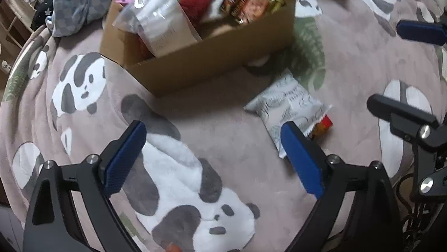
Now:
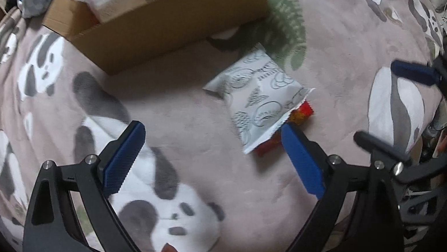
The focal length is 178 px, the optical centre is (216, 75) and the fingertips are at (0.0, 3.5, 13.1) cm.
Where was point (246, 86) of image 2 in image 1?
[280, 105]
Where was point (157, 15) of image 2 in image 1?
[208, 50]
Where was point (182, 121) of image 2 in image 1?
[225, 136]
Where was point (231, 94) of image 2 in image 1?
[267, 112]
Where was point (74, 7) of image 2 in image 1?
[124, 37]
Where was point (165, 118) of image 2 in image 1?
[210, 134]
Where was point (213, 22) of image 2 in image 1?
[249, 52]
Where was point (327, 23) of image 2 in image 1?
[342, 46]
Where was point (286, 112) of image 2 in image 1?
[311, 125]
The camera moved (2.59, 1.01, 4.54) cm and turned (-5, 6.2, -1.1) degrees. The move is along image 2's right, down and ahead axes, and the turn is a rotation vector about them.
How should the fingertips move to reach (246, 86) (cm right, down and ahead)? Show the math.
Match in image 1: (280, 105)
Lens distortion: too large to triangulate
Depth by eye ~ 17.0 cm
Right of the camera = (x - centre x) * depth / focal length = (246 - 216) * 17.0 / 178 = 2.9 cm
Down from the camera = (y - centre y) * depth / focal length = (86 - 75) * 17.0 / 178 = 1.1 cm
Offset = (right, down, depth) - fingertips = (2.9, 1.1, 17.0) - (0.0, 3.5, 13.1) = (2.9, -2.4, 3.9) cm
Between the fingers? no
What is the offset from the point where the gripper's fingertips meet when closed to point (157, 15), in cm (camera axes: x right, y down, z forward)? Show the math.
Match in image 1: (208, 50)
Lens distortion: too large to triangulate
Depth by eye ~ 15.7 cm
Right of the camera ~ -5.7 cm
Down from the camera ~ -5.8 cm
Offset = (right, down, depth) - fingertips = (-5.7, -5.8, 15.7) - (0.0, 3.5, 13.1) = (-5.7, -9.3, 2.6) cm
Between the fingers? no
